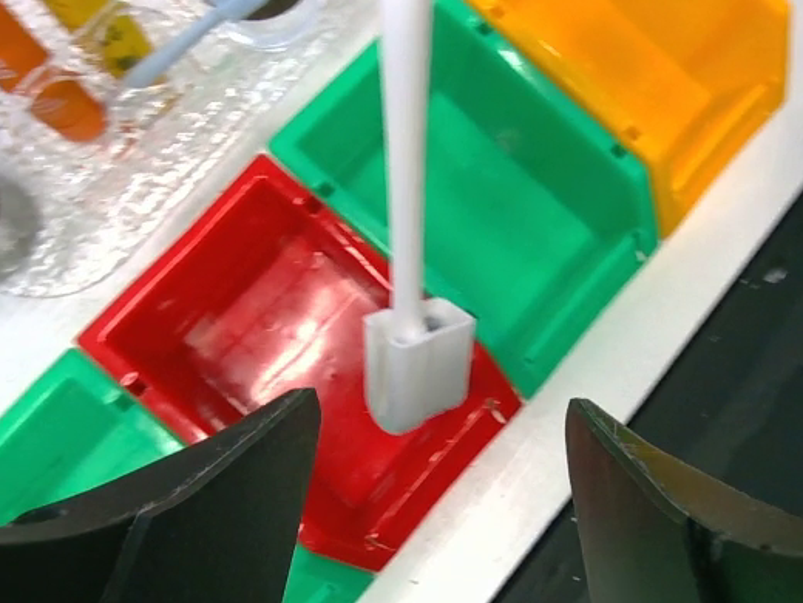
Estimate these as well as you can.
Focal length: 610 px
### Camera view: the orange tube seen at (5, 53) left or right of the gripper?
Left

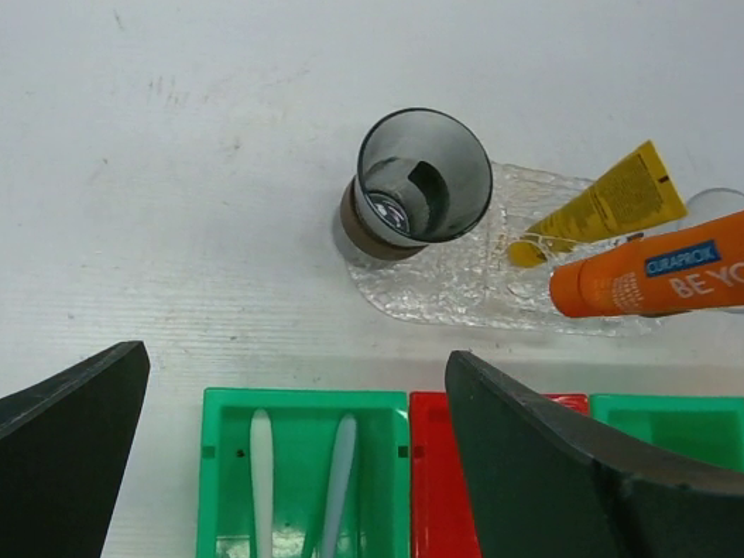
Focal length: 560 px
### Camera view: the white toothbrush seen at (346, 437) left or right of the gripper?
Right

